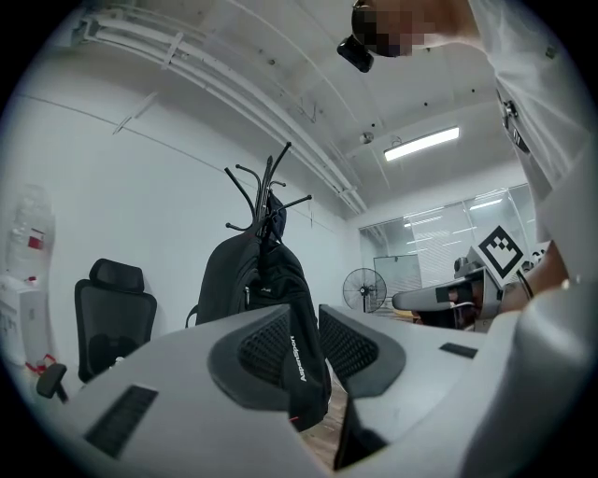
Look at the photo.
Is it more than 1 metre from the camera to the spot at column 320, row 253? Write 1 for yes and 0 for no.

1

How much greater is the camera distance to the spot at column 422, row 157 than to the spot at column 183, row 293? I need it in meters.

1.38

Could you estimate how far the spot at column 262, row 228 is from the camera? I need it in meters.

0.45

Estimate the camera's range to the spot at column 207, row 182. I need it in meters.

1.08

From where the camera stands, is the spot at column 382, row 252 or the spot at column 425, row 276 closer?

spot at column 425, row 276

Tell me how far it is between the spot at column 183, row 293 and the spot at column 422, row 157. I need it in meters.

4.15

